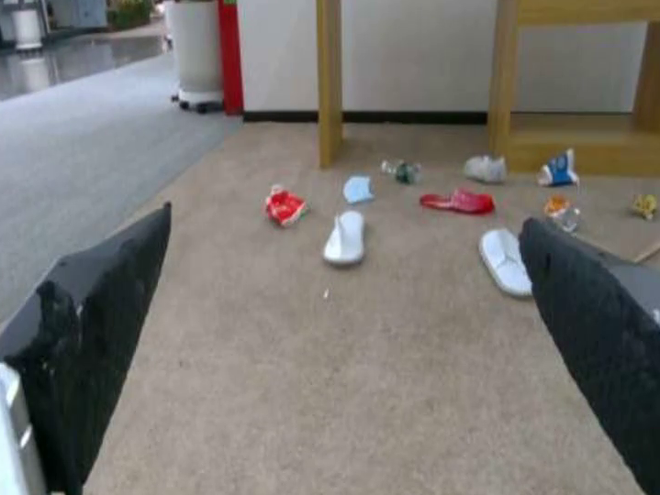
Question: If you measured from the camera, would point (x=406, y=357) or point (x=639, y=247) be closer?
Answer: point (x=406, y=357)

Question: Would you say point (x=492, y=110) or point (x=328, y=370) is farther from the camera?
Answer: point (x=492, y=110)

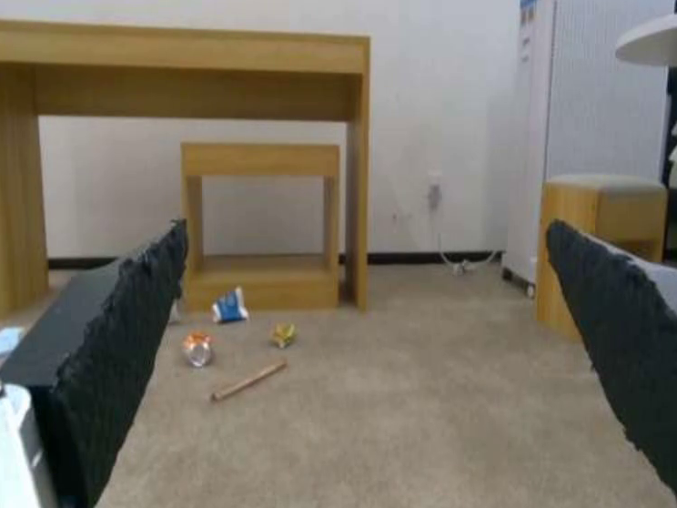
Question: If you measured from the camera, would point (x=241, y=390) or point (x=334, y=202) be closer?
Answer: point (x=241, y=390)

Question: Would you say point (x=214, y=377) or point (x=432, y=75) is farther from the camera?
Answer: point (x=432, y=75)

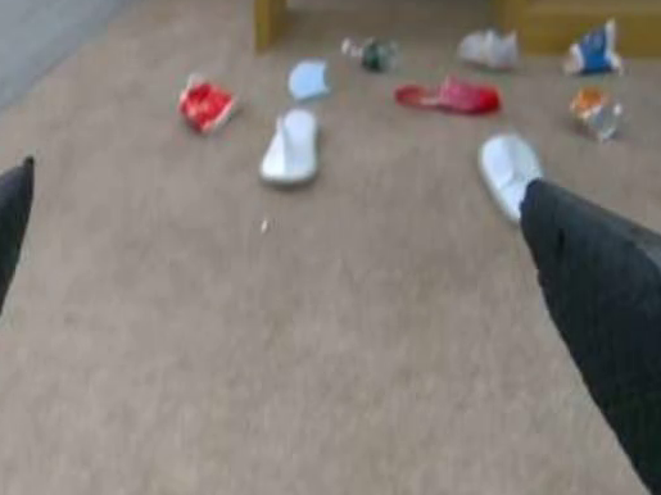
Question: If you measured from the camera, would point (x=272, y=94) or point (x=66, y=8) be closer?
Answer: point (x=272, y=94)

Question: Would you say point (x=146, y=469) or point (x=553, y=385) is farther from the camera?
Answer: point (x=553, y=385)

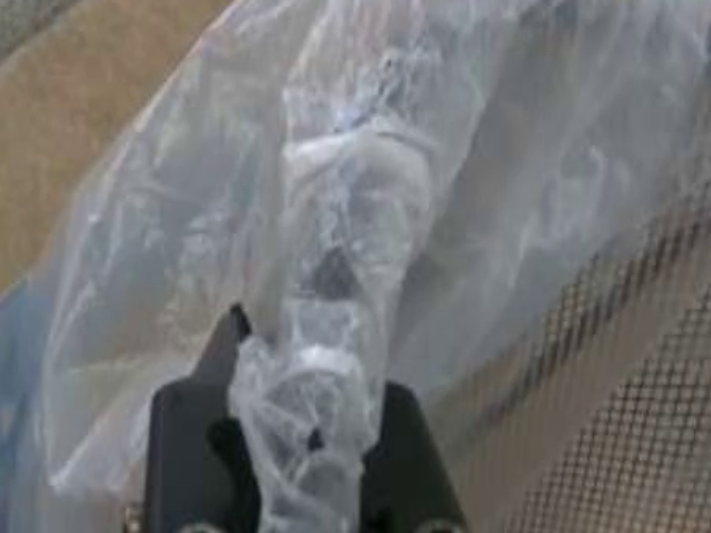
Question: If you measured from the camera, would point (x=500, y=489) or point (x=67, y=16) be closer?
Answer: point (x=500, y=489)

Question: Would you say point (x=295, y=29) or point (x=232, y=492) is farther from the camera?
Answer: point (x=295, y=29)

